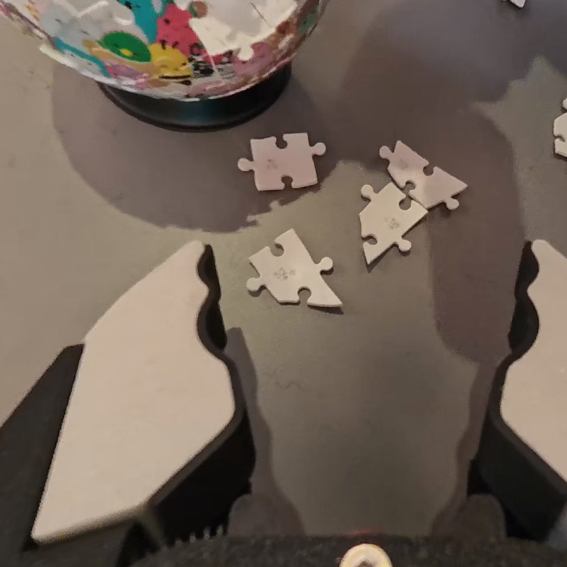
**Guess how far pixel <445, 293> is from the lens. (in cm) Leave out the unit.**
18.5

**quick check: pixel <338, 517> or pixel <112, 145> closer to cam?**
pixel <338, 517>

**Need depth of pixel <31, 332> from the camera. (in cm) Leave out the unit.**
18.3

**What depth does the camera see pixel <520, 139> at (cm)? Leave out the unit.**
21.1

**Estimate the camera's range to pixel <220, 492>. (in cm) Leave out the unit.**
7.4

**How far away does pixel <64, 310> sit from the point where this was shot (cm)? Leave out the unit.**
18.5

